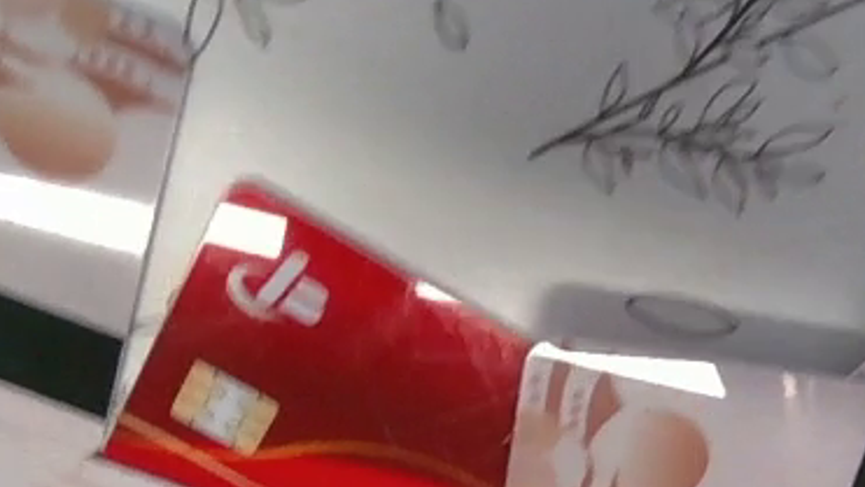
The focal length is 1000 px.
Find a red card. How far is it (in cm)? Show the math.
Pixel: (320, 406)
Edges: (171, 315), (504, 466)
Span in the image = √((504 − 171)² + (466 − 315)²) = 366 px
True span ≈ 4.1 cm
Depth = focal length × true span ÷ span in the image = 1000 × 4.1 ÷ 366 = 11.2 cm
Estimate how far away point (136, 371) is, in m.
0.115
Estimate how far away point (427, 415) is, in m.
0.113
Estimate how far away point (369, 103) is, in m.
0.096
